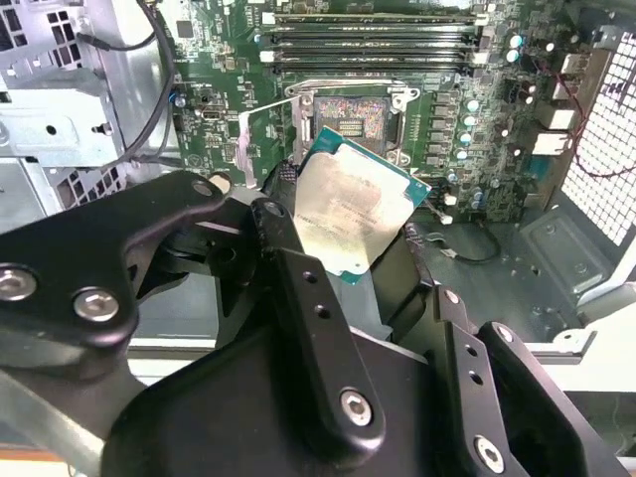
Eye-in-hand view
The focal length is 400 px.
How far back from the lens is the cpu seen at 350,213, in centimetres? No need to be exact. 14 cm
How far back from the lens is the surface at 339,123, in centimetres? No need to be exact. 31 cm
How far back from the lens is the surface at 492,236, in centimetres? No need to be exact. 35 cm
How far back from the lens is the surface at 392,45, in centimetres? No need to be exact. 28 cm
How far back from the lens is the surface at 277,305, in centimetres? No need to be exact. 8 cm
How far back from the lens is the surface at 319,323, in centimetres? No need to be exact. 7 cm
